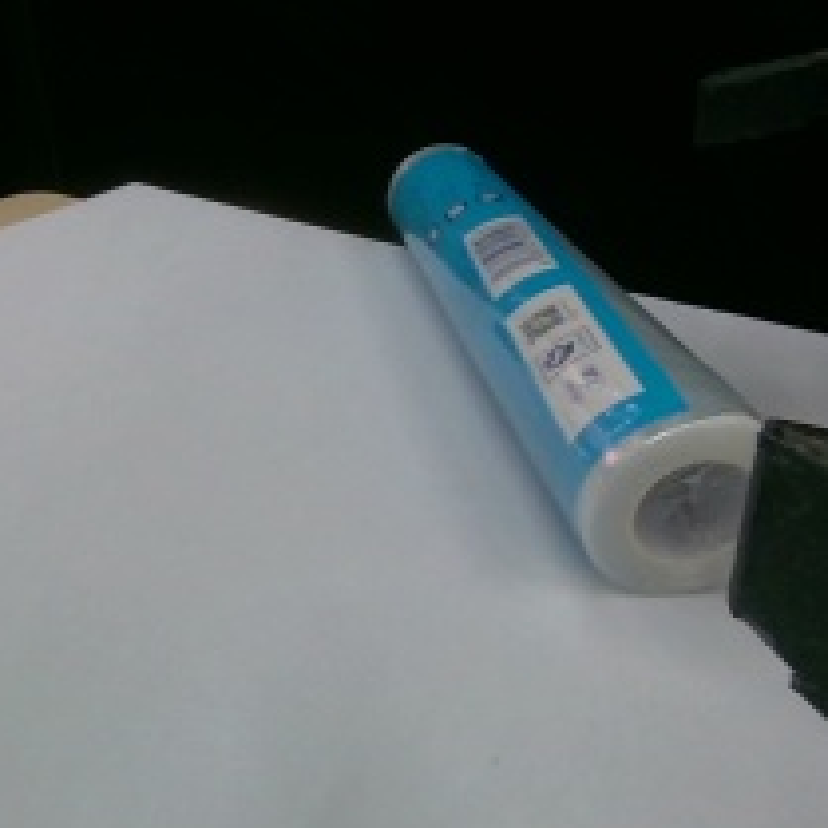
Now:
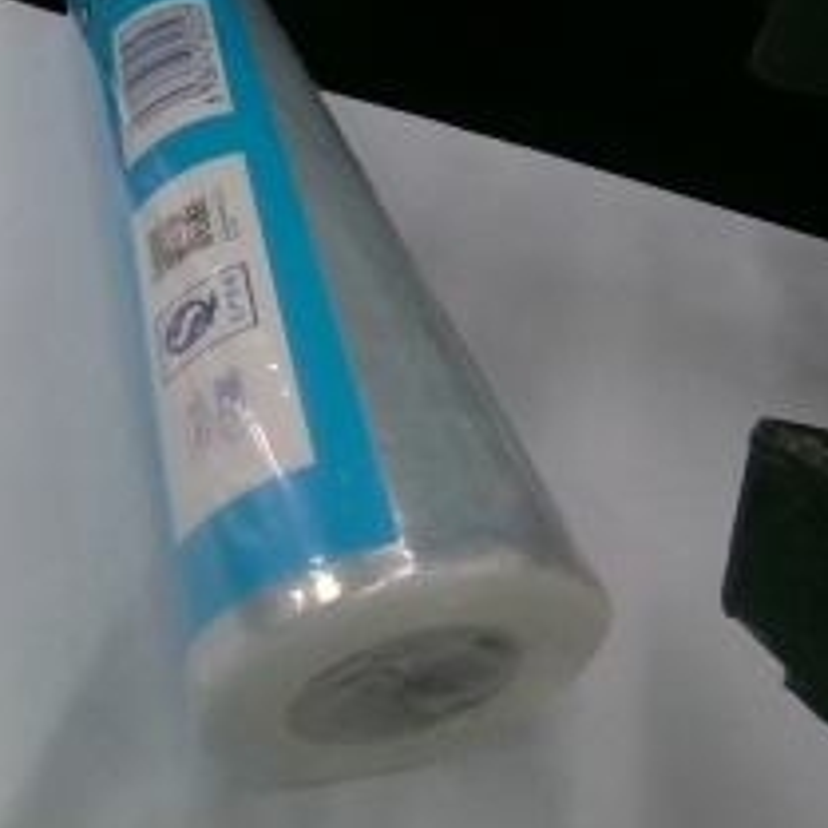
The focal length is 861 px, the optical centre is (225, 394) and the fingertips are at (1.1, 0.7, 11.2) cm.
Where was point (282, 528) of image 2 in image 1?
[629, 416]
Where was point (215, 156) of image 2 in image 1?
[554, 287]
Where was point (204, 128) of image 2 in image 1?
[542, 276]
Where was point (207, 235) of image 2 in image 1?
[561, 318]
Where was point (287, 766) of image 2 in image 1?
[634, 570]
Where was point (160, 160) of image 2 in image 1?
[516, 293]
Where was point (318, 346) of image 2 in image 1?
[634, 352]
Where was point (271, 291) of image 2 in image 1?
[603, 334]
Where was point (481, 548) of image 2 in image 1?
[729, 412]
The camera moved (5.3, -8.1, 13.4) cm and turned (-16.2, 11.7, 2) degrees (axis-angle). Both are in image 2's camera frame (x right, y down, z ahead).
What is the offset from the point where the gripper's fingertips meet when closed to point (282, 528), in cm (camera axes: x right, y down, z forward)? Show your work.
In image 1: (629, 416)
Lens distortion: small
Corrected for the turn = (629, 416) rotated by (16.2, -11.7, -2) degrees = (436, 163)
Shift in y = 163 − 528 = -365 px
Pixels from centre = 163 − 394 = -231 px
Depth = (focal length × move down − pixels from centre × move ahead) / shift = (861 × (-8.1) − (-231) × 13.4) / (-365) = (-6974.1 − (-3095.4)) / (-365) = -3878.7 / (-365) = 10.6 cm
Right of the camera = (x − centre x) × depth / focal length = (282 − 225) × 10.6 / 861 = 0.7 cm
Down from the camera = (y − centre y) × depth / focal length = (528 − 394) × 10.6 / 861 = 1.6 cm
From the fingertips = (right, down, depth) − fingertips = (0.7, 1.6, 10.6) − (1.1, 0.7, 11.2) = (-0.4, 0.9, -0.6) cm
If I closed now, would that point be between the fingertips? yes
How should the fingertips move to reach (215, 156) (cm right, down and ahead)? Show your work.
In image 1: (554, 287)
Lens distortion: small
Corrected for the turn = (554, 287) rotated by (16.2, -11.7, -2) degrees = (373, 28)
Shift in x = 373 − 215 = 158 px
Pixels from centre = 373 − 225 = 148 px
Depth = (focal length × move right − pixels from centre × move ahead) / shift = (861 × 5.3 − 148 × 13.4) / 158 = (4563.3 − 1983.2) / 158 = 2580.1 / 158 = 16.3 cm
Right of the camera = (x − centre x) × depth / focal length = (215 − 225) × 16.3 / 861 = -0.2 cm
Down from the camera = (y − centre y) × depth / focal length = (156 − 394) × 16.3 / 861 = -4.5 cm
From the fingertips = (right, down, depth) − fingertips = (-0.2, -4.5, 16.3) − (1.1, 0.7, 11.2) = (-1.3, -5.2, 5.1) cm
If I closed now, would that point be between the fingertips? no
